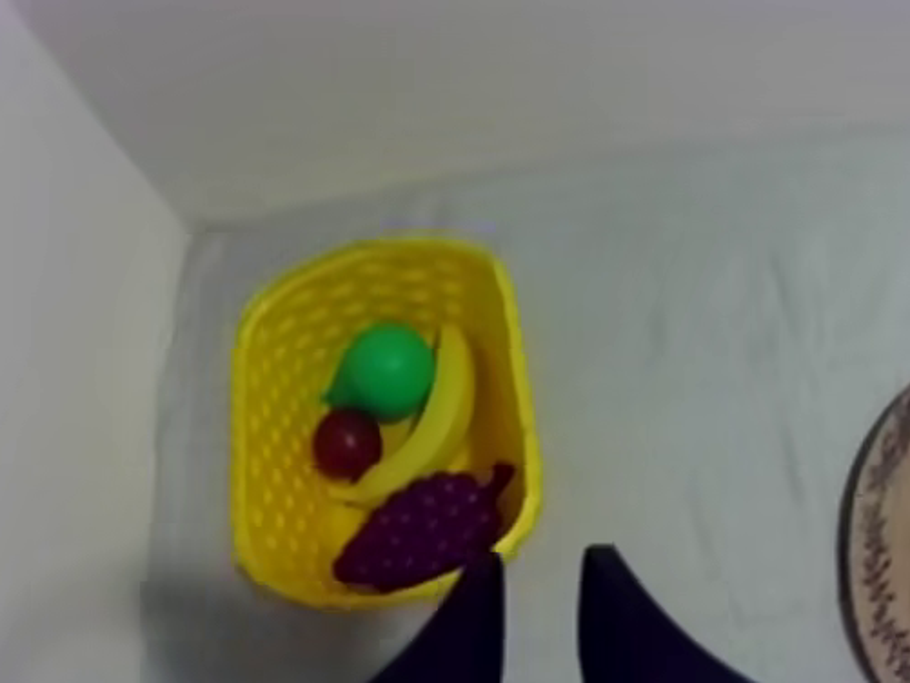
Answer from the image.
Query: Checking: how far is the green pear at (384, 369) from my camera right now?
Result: Its depth is about 48.0 cm.
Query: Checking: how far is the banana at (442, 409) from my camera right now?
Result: Its depth is about 47.7 cm.
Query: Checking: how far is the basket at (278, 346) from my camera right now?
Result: Its depth is about 46.3 cm.
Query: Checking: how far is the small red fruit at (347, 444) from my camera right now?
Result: Its depth is about 47.0 cm.
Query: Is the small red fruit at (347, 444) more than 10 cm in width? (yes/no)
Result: no
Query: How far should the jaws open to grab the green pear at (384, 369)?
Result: I'd put it at 6.6 cm.
